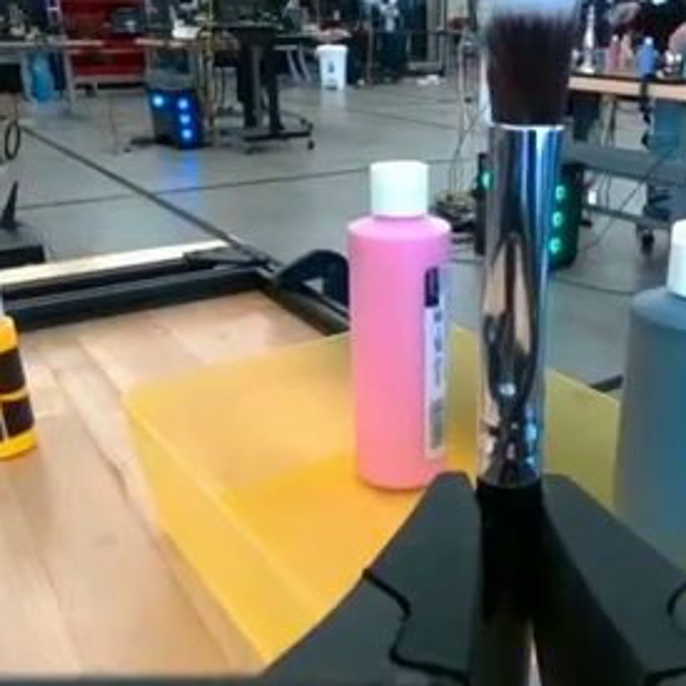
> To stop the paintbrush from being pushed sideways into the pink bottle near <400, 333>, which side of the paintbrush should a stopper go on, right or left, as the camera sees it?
left
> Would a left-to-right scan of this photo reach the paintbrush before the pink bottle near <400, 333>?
no
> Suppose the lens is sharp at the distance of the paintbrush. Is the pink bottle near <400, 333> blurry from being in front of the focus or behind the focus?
behind the focus
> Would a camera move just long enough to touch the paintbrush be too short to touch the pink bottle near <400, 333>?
yes
